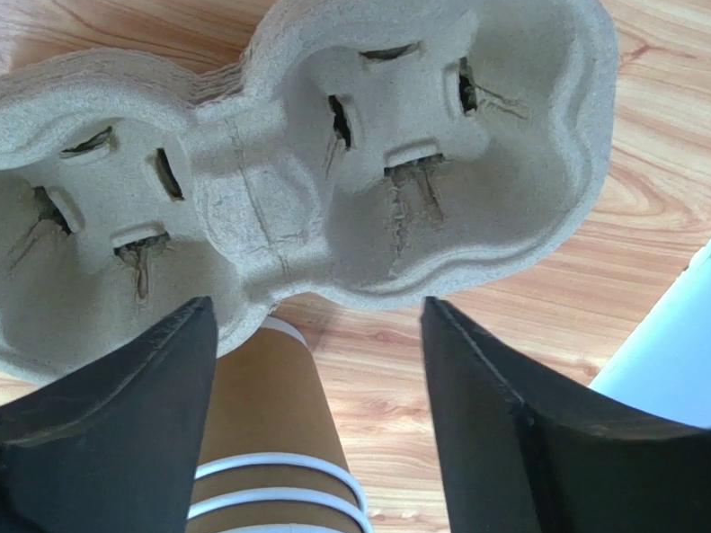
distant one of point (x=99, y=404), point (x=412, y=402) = point (x=412, y=402)
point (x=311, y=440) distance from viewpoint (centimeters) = 22.5
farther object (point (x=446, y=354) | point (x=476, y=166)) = point (x=476, y=166)
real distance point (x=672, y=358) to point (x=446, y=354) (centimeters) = 34.7
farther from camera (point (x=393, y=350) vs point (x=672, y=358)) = point (x=672, y=358)
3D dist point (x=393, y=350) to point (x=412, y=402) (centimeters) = 4.9
